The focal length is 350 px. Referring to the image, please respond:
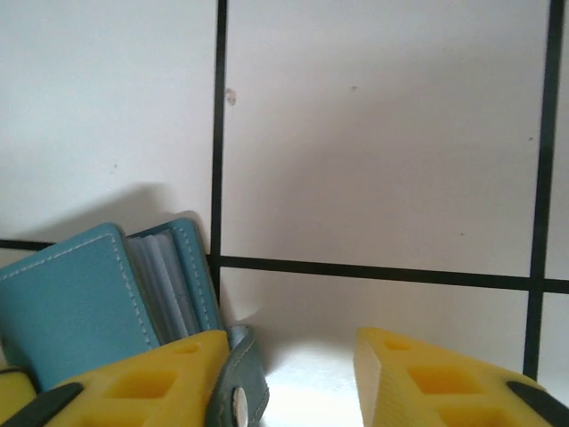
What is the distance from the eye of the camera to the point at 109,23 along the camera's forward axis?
5.01 inches

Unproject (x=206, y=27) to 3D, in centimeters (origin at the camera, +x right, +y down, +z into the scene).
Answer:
(-2.7, -6.3, 12.0)

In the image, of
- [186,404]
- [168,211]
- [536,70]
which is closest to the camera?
[186,404]

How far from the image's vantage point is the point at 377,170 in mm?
110

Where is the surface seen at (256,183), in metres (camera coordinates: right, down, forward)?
(-0.010, -0.010, 0.118)

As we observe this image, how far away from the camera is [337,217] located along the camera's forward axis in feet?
0.369

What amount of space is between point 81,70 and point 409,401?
0.147 metres

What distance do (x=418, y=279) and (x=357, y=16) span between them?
0.084 metres

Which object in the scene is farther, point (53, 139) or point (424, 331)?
point (53, 139)

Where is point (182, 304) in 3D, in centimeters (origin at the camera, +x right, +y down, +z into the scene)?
(-3.3, 2.9, 11.3)

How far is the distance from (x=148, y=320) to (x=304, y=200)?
6.1 cm

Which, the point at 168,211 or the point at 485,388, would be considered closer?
the point at 485,388

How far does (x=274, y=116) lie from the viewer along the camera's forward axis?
0.116 meters

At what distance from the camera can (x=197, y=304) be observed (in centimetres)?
11.6

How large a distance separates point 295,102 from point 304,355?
0.083 m

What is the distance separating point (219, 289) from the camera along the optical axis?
12.2 cm

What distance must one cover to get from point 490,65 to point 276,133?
6.6 centimetres

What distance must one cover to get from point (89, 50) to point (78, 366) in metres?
0.112

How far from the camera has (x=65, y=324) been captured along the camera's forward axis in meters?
0.113

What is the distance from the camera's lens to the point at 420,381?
0.070m

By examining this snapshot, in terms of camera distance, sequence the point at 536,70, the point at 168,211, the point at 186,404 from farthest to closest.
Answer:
1. the point at 168,211
2. the point at 536,70
3. the point at 186,404

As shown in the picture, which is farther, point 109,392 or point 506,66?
point 506,66

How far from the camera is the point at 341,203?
0.368ft
